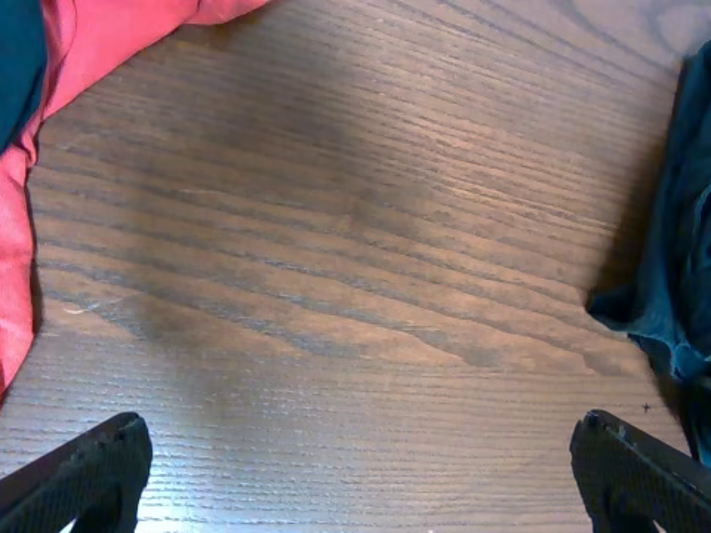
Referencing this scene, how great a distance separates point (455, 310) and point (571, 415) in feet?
0.306

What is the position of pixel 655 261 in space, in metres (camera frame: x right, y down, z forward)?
(0.181, -0.003, 0.285)

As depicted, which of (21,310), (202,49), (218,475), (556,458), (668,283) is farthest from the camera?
(668,283)

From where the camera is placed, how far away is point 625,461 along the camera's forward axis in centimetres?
7.6

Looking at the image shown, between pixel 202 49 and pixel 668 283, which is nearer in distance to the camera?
pixel 202 49

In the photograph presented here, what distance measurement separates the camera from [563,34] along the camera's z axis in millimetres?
303

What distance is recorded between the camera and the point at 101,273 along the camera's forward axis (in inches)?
8.09

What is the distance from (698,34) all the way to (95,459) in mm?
443

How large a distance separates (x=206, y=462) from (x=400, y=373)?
98 millimetres

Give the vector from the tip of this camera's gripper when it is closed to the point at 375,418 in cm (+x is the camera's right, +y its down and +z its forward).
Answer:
(0.9, 4.0, 13.9)

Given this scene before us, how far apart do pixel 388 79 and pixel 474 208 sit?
0.085 meters

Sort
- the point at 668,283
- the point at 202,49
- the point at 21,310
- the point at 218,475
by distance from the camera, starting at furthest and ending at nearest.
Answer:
the point at 668,283, the point at 202,49, the point at 218,475, the point at 21,310

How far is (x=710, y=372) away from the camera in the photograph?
27.5cm

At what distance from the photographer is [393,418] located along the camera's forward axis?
0.237m

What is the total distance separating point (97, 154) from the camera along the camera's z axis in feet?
0.691

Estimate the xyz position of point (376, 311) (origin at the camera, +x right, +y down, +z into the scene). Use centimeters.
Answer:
(1.1, 2.3, 24.2)

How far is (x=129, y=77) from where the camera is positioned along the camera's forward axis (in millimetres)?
219

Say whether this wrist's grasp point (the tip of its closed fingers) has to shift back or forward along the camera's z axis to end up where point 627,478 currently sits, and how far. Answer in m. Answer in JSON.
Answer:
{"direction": "back", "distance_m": 0.019}

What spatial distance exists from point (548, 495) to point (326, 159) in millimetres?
216

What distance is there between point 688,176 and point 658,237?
1.82 inches

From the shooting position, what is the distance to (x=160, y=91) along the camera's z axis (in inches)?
8.76

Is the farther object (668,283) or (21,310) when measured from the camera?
(668,283)

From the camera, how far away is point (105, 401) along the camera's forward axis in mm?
200

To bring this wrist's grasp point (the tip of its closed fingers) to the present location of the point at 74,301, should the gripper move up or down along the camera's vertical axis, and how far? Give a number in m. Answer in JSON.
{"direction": "up", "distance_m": 0.019}

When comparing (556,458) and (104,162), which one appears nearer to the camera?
(104,162)

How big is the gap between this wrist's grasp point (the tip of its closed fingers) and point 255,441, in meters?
0.137

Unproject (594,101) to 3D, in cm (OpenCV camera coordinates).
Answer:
(15.4, -10.6, 30.5)
